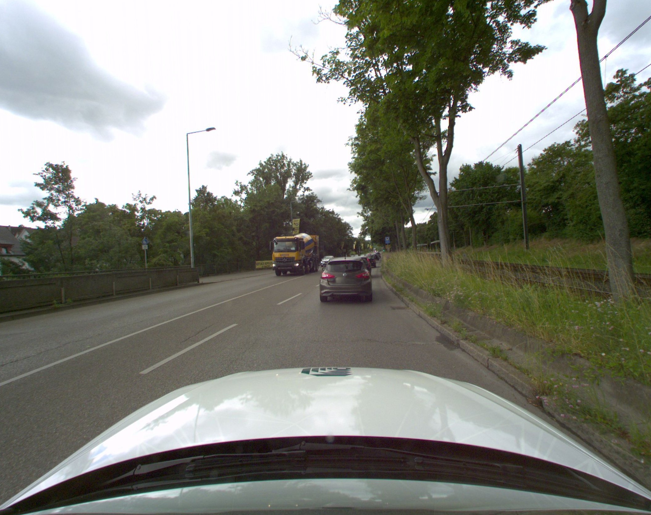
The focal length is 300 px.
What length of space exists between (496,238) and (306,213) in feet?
121

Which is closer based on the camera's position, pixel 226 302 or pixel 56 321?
pixel 56 321

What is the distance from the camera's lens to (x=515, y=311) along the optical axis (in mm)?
4356

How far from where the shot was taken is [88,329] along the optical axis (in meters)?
6.77

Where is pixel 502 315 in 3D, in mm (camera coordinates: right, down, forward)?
(2752, 897, 4735)

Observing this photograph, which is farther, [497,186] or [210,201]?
[497,186]

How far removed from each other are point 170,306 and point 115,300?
322 centimetres

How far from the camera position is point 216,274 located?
3031 centimetres

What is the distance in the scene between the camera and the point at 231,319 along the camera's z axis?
749 centimetres

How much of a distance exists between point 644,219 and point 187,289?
87.5 feet

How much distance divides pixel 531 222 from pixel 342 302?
32270 mm

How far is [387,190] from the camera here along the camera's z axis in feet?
82.1

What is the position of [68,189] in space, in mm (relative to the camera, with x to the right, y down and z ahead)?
(-16445, -4260, 18950)

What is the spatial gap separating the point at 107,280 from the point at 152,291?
6.80 feet

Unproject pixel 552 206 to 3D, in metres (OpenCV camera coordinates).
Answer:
(21.17, -4.73, 28.33)

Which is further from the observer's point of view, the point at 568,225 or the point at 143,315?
the point at 568,225

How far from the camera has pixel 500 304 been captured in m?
4.60

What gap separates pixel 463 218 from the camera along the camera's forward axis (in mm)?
46115

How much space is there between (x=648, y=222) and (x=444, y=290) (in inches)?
768

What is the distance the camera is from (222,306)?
9569 mm

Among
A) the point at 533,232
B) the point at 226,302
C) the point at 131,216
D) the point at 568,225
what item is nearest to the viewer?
the point at 226,302

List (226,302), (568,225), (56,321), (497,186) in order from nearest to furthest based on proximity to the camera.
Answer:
(56,321), (226,302), (568,225), (497,186)

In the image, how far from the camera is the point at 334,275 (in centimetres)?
968
